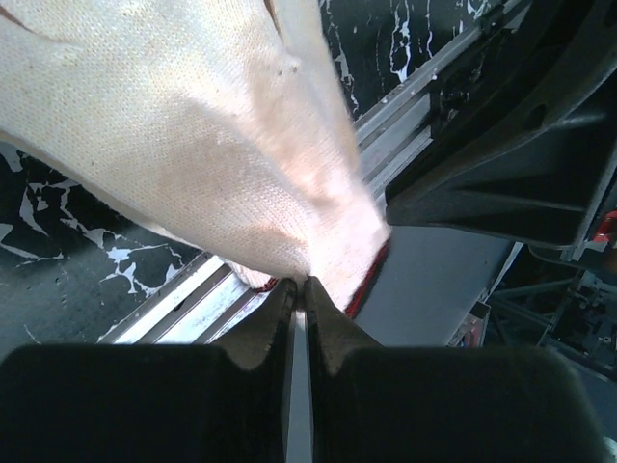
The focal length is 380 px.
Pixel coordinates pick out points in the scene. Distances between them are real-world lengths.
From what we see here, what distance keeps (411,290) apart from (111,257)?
1.141ft

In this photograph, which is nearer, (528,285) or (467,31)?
(467,31)

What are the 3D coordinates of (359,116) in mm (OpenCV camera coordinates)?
(38, -78, 248)

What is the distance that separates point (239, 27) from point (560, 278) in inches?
157.69

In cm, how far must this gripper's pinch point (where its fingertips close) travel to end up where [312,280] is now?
1.7

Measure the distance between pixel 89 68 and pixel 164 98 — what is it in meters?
0.022

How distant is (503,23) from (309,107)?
0.301 meters

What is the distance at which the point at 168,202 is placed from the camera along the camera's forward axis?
12.1cm

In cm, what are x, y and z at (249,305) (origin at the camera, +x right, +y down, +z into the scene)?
(-3.3, 4.4, 23.9)

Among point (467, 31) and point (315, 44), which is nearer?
point (315, 44)

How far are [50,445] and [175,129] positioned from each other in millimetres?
108

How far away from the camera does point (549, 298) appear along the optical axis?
344.4 cm

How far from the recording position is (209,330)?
0.725ft

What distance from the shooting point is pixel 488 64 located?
0.340 meters

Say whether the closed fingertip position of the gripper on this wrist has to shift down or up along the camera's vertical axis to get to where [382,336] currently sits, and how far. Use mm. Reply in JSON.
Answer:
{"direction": "down", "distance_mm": 94}

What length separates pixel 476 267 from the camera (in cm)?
61.2

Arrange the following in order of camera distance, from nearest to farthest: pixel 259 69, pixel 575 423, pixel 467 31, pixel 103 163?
pixel 575 423 < pixel 103 163 < pixel 259 69 < pixel 467 31

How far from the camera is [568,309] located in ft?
10.885

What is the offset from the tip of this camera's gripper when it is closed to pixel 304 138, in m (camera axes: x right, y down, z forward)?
(0.002, -0.058, 0.003)

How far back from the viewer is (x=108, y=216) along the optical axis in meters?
0.153

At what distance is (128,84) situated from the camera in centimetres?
11.6

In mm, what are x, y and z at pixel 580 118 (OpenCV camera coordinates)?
(89, -37, 119)

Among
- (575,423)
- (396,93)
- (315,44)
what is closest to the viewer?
(575,423)

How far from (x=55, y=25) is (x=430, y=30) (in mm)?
247

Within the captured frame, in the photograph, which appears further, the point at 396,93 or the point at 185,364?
the point at 396,93

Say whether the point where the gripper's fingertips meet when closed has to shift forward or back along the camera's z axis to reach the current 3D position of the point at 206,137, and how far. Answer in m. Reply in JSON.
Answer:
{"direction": "back", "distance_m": 0.024}

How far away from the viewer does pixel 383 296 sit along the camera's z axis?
38.1cm
